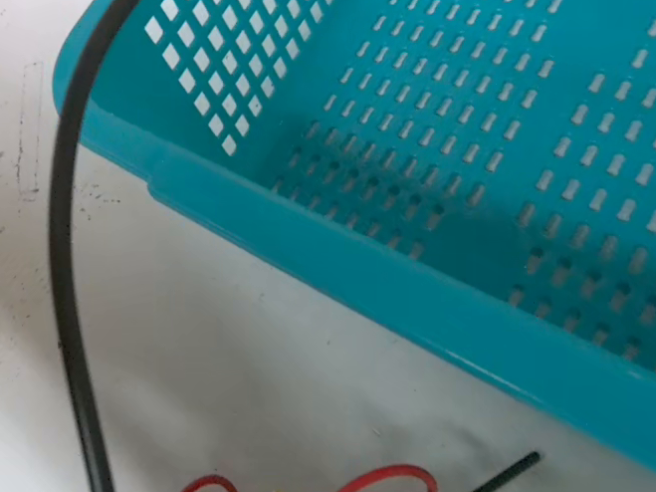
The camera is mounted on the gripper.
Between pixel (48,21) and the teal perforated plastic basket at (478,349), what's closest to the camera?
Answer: The teal perforated plastic basket at (478,349)
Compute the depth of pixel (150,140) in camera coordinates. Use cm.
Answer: About 19.5 cm
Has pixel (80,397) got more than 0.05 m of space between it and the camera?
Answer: Yes
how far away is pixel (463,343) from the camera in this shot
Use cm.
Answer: About 16.6 cm
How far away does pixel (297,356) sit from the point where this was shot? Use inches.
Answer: About 10.9 in
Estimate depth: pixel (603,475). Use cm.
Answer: About 25.4 cm
